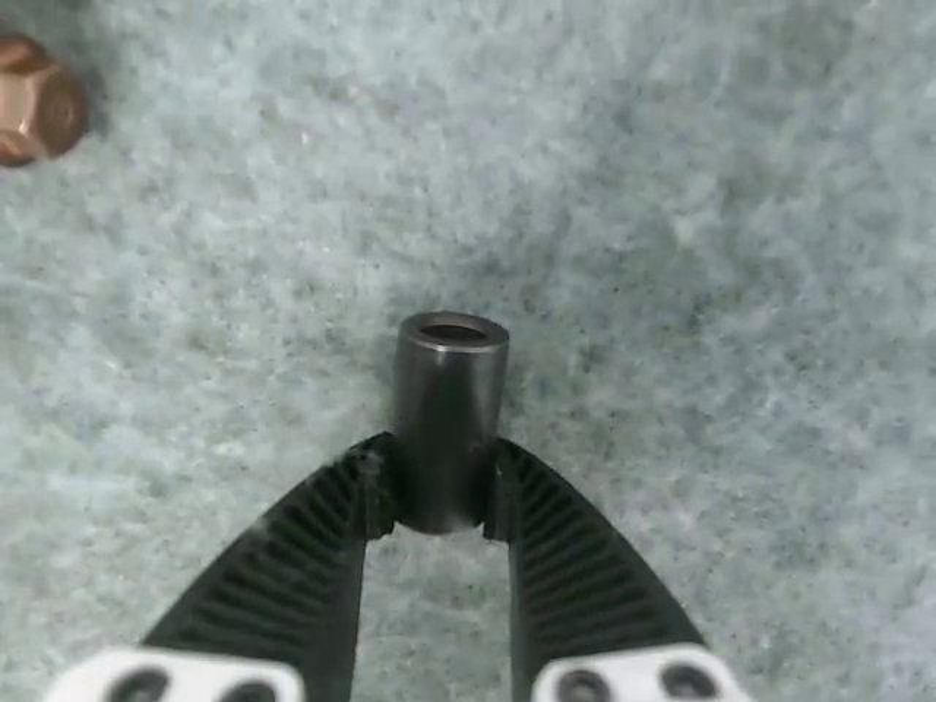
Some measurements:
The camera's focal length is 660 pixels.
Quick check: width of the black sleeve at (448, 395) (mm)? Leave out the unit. 18
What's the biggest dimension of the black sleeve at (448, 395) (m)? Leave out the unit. 0.039
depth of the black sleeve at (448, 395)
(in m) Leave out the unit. 0.106
